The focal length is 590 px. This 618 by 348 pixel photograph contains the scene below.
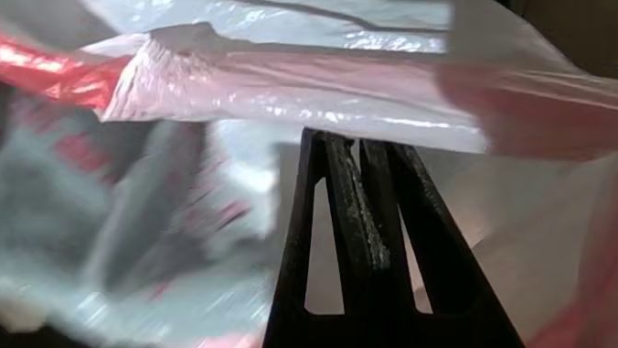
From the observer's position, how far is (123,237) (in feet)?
0.821

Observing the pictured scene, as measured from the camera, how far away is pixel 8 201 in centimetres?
24.7

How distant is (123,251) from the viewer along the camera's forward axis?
0.247m

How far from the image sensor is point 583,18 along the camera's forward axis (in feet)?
1.259

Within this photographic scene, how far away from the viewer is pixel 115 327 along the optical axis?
0.756 ft

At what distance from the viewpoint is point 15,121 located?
25.9 centimetres

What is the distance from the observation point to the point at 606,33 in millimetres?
381

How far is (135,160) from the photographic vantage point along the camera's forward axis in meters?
0.272

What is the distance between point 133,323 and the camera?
0.757ft
